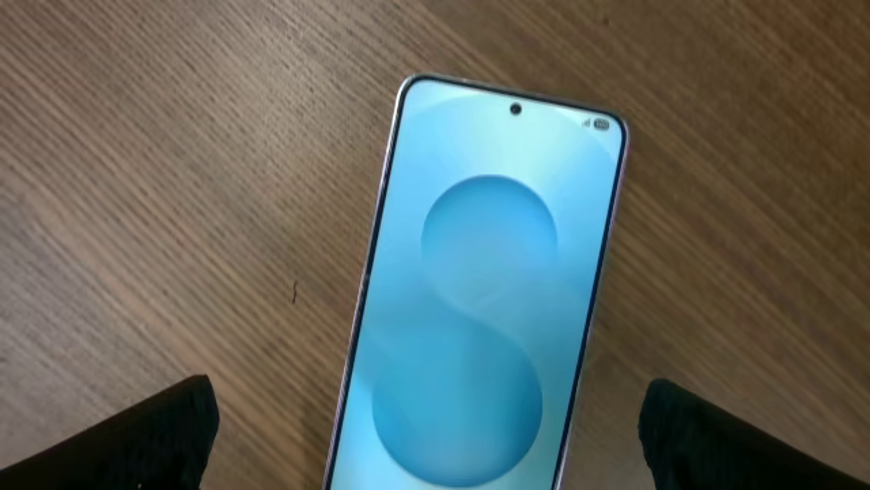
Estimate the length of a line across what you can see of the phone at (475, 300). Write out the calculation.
Actual size ≈ 7.4 cm
Edges: (363, 278), (590, 323)
Size in the image = √((590 − 363)² + (323 − 278)²) = 231 px
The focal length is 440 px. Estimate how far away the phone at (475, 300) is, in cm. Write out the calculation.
Depth = focal length × actual size ÷ size in the image = 440 × 7.4 ÷ 231 = 14.1 cm
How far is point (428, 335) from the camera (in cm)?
13.9
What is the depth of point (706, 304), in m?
0.15
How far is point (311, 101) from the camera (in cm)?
14.1
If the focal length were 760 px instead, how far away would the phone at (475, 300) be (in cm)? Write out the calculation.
Depth = focal length × actual size ÷ size in the image = 760 × 7.4 ÷ 231 = 24.3 cm
